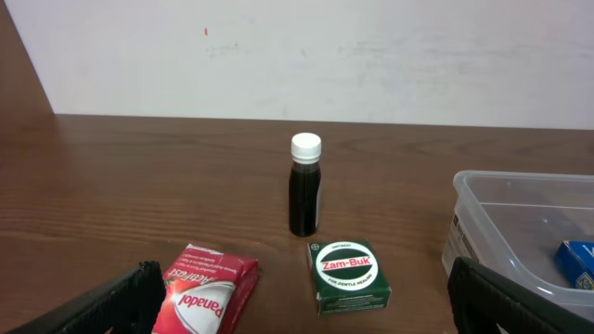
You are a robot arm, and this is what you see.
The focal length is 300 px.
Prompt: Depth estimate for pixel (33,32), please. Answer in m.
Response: approximately 0.566 m

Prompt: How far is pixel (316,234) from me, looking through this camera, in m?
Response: approximately 0.347 m

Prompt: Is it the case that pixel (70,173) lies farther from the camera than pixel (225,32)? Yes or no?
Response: no

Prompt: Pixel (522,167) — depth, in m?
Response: approximately 0.477 m

